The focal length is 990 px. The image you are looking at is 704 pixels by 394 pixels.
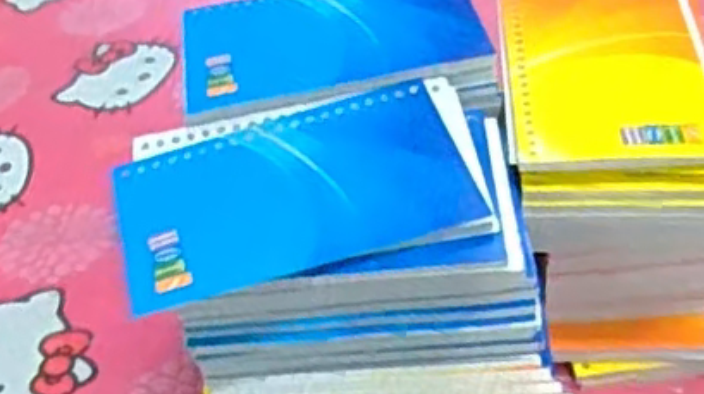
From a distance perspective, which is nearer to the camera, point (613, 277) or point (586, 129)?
point (586, 129)

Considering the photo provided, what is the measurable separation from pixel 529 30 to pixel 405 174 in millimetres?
109

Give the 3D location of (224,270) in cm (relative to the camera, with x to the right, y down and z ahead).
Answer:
(-4.5, 2.6, 35.2)

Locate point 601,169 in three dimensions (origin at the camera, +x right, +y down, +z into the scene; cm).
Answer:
(9.7, -1.1, 38.4)

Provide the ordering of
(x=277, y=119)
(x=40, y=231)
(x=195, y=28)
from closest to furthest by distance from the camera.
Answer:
(x=277, y=119) → (x=195, y=28) → (x=40, y=231)

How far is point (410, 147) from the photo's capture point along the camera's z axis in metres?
0.386

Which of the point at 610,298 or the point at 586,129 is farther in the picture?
the point at 610,298

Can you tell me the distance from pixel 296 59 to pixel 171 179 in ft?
0.272

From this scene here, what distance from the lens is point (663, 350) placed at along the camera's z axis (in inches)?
18.16

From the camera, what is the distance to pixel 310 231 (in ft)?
1.196

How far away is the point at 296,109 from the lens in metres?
0.406

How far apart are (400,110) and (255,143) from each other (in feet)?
0.196

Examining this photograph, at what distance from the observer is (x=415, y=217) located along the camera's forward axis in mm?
366

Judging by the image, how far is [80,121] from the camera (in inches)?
25.86

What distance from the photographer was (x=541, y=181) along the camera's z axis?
1.275 ft

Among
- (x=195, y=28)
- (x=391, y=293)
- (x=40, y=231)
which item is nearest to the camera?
(x=391, y=293)

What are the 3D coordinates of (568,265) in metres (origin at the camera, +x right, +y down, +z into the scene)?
(0.095, 0.030, 0.434)

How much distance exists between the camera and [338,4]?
1.480ft

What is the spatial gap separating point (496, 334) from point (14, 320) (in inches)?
11.12

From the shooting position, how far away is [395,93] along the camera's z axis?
1.329ft

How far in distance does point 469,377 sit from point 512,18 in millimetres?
169

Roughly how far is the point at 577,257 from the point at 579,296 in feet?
0.066

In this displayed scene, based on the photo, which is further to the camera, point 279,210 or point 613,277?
point 613,277
